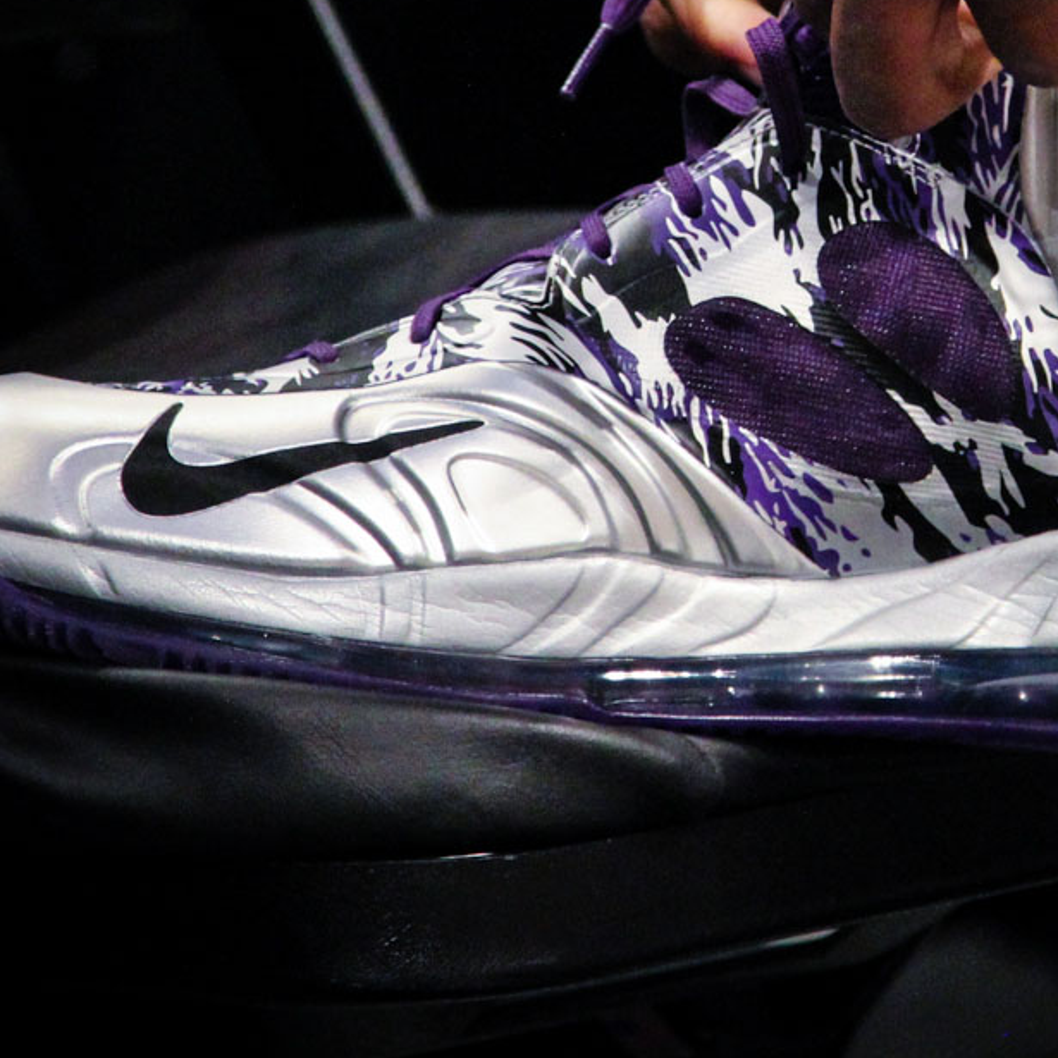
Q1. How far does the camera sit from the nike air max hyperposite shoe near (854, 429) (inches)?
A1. Its depth is about 22.7 in.

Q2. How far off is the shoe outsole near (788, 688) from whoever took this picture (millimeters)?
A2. The shoe outsole near (788, 688) sits about 572 mm away.

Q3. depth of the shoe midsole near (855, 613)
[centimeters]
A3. 57.8 cm, roughly.

